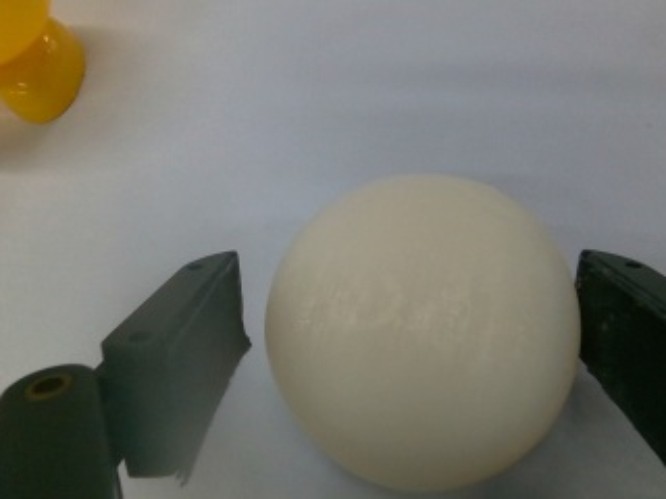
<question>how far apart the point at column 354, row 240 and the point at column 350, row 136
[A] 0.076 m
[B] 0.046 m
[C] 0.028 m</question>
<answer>A</answer>
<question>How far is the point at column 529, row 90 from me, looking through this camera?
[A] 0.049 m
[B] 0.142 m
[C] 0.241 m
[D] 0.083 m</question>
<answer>B</answer>
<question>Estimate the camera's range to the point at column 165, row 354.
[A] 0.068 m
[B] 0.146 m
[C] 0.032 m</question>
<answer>A</answer>
